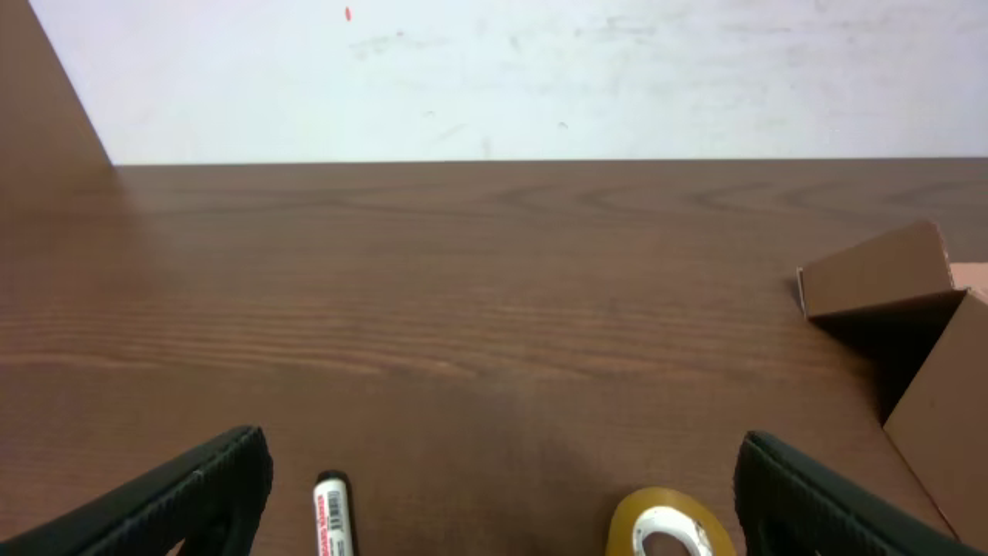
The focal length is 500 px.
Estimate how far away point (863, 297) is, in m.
0.298
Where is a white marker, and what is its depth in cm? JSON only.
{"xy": [331, 494], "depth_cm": 25.0}
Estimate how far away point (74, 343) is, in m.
0.376
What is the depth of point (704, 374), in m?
0.322
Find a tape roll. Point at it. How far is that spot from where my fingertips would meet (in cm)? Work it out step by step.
Where the fingertips would meet: pixel (493, 456), depth ≈ 9.5 cm
Tape roll: pixel (656, 510), depth ≈ 23.2 cm
Forward = object depth - fingertip depth = 23.2 - 9.5 = 13.7 cm
Right of the fingertips ≈ 7.5 cm
Down from the fingertips ≈ 7.4 cm
Total distance = √(forward² + right² + down²) = √(13.7² + 7.5² + 7.4²) = 17.3 cm
